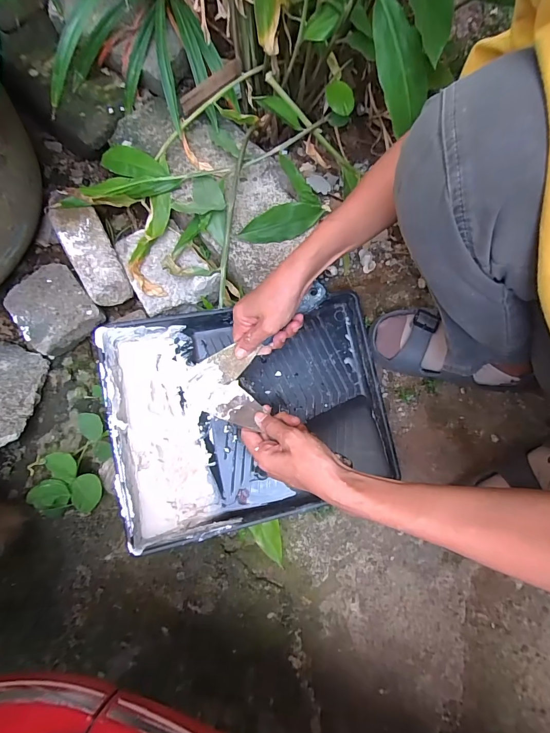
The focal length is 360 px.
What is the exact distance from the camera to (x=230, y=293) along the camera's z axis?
0.543 metres

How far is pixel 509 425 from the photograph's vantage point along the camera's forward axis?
54.3 centimetres

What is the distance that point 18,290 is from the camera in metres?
0.545

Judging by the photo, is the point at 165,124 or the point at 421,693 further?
the point at 165,124

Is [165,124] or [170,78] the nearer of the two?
[170,78]

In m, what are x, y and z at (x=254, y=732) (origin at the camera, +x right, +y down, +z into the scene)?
(-0.025, 0.445, 0.438)

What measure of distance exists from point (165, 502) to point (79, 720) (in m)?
0.269

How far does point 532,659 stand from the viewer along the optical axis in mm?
467

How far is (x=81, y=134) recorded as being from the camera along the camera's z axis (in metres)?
0.573

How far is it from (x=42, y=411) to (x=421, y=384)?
572mm

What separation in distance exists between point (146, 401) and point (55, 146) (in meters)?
0.516

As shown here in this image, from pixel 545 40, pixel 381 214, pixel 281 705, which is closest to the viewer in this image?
pixel 545 40

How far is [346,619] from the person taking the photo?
1.565 feet

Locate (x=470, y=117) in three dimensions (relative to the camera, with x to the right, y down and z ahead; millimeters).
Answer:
(105, -133, 193)

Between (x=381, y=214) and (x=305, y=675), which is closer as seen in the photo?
(x=381, y=214)

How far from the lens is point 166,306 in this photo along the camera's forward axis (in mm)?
529

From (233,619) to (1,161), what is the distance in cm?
65.1

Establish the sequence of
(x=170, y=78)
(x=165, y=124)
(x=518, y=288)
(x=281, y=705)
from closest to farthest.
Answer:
1. (x=518, y=288)
2. (x=281, y=705)
3. (x=170, y=78)
4. (x=165, y=124)

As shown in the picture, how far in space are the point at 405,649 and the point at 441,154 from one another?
557mm

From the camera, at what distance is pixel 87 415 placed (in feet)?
1.579

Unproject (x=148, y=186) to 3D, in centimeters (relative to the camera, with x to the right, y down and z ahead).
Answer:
(-18.3, -26.0, 51.9)

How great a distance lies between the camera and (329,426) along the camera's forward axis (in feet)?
1.695

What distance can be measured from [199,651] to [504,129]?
1.928ft
